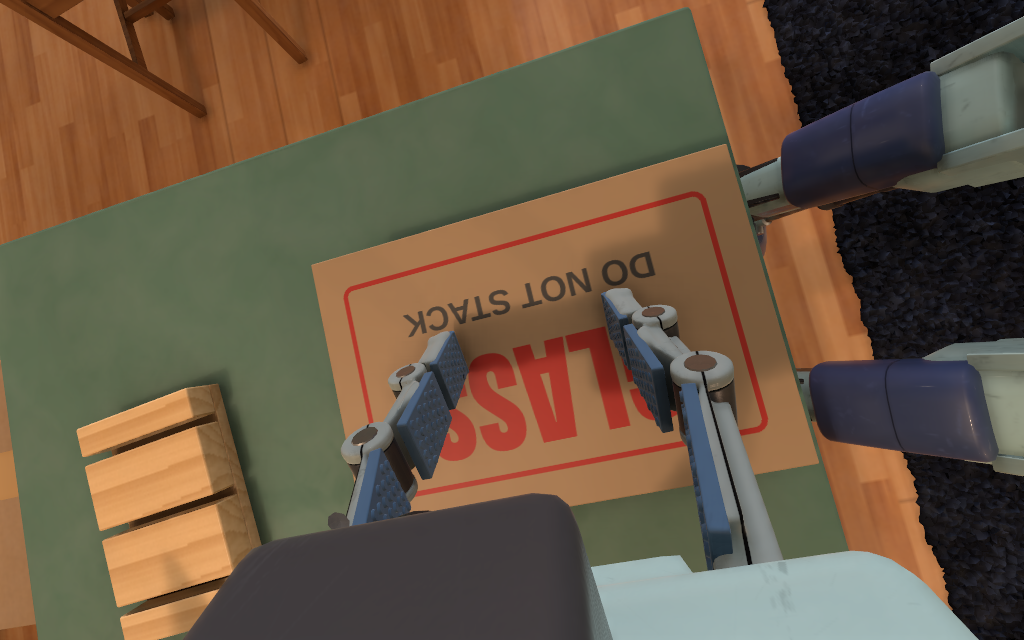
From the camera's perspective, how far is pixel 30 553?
0.317 m

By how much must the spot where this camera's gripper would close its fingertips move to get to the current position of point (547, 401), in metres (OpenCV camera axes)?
(0.009, 0.028, 0.025)

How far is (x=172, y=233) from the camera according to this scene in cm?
30.8

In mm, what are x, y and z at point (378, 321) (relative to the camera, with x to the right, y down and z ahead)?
(-74, 1, 213)

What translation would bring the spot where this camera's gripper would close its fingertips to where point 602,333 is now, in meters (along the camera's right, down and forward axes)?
(0.037, -0.007, 0.022)

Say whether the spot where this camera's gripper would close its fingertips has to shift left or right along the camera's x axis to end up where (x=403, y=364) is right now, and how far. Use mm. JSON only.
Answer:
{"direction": "left", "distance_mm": 68}

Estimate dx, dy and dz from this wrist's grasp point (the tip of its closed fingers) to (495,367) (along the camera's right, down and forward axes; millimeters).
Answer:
(-18, 11, 30)

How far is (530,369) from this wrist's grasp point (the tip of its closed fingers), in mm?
30

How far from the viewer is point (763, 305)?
18.3 cm

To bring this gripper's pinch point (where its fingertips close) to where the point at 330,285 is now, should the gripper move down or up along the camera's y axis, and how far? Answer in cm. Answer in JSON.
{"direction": "up", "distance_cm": 3.4}

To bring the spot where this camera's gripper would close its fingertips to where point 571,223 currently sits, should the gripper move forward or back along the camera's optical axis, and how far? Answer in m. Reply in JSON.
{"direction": "forward", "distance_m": 0.027}

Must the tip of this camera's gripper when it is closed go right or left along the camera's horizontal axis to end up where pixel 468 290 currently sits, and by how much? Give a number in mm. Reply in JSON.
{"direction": "left", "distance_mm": 32}

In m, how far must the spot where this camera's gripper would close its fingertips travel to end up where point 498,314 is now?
0.039

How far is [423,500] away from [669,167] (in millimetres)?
215

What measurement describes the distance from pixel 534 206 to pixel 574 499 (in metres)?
0.152

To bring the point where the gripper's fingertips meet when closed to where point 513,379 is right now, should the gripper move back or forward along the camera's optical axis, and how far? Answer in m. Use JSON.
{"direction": "forward", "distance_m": 0.029}

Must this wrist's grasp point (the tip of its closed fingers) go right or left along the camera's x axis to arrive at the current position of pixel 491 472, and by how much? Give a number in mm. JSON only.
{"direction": "left", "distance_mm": 20}

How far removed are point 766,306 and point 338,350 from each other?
8.79 inches

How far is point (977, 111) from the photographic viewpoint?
1.014 ft

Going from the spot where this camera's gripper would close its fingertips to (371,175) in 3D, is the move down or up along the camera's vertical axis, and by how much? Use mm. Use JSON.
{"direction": "up", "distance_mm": 121}
